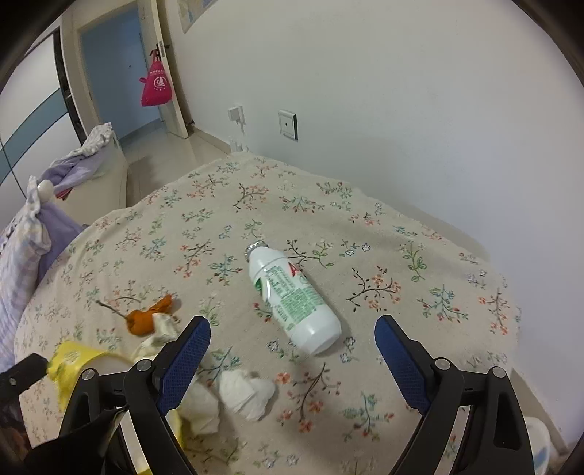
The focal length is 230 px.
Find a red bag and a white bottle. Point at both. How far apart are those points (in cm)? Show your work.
Red bag: pixel (157, 93), depth ~ 115.1 cm
White bottle: pixel (309, 322), depth ~ 16.1 cm
Offset across the image ~ 168.8 cm
Depth offset = 115.1 - 16.1 = 99.0 cm
Distance = sqrt(offset across the image**2 + depth offset**2) = sqrt(168.8**2 + 99.0**2) = 195.7 cm
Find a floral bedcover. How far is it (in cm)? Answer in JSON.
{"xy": [339, 414], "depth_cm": 13.7}
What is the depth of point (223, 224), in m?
0.285
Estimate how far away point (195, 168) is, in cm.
121.9
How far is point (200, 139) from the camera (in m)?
1.541
